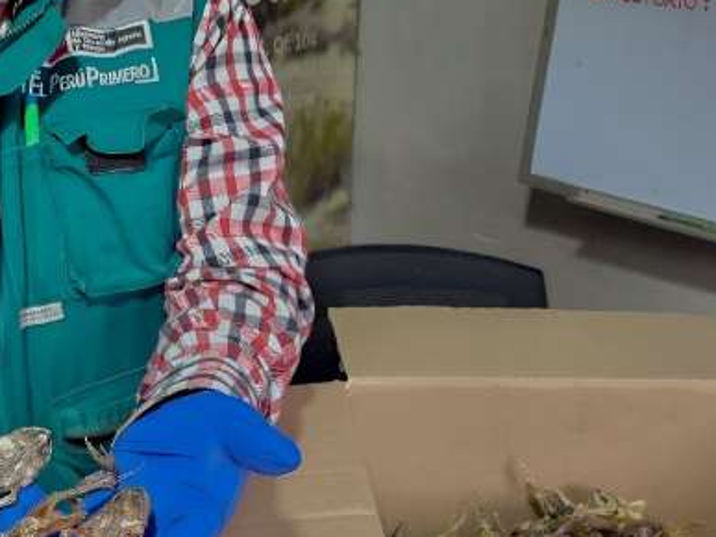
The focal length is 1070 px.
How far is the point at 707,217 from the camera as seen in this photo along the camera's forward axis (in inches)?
73.8

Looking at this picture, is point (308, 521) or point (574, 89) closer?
point (308, 521)

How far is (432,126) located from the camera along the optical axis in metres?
2.31

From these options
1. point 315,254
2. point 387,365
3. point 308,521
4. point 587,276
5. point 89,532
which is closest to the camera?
point 89,532

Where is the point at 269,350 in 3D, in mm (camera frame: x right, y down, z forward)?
(-82, 75, 979)

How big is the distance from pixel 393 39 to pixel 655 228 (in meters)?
0.69

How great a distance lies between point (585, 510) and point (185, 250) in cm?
55

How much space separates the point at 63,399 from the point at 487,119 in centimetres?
137

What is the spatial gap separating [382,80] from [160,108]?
53.4 inches

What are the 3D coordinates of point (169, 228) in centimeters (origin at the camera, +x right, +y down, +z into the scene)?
(-19, -4, 108)

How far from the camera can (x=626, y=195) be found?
1.96 m

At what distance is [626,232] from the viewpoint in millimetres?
2075

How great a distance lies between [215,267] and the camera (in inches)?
40.5

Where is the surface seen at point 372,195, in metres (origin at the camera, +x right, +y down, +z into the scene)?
(0.03, -0.17, 2.45)

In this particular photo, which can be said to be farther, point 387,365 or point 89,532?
point 387,365

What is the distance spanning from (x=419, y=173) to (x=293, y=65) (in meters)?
0.39

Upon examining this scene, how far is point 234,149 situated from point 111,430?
1.02ft

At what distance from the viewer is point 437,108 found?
228 centimetres

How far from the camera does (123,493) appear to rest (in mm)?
791

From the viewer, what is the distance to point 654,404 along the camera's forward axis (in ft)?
4.01

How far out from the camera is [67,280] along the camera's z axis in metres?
1.01

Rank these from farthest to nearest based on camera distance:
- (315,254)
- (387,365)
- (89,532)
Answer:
(315,254) → (387,365) → (89,532)

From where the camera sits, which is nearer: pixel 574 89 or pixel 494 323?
pixel 494 323
